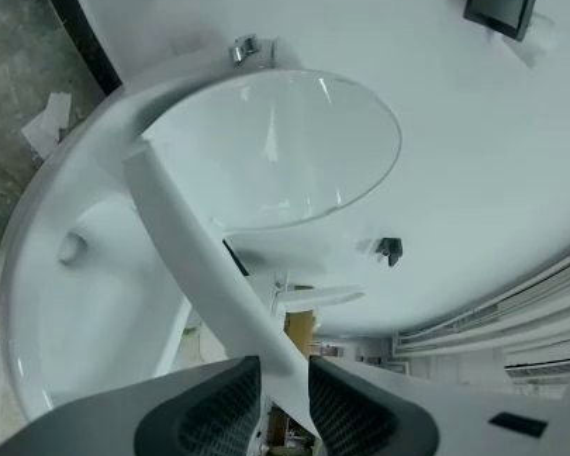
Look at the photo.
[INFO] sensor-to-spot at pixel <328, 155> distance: 39 cm.
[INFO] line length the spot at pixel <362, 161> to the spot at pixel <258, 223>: 28 cm.
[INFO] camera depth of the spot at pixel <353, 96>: 30 cm.
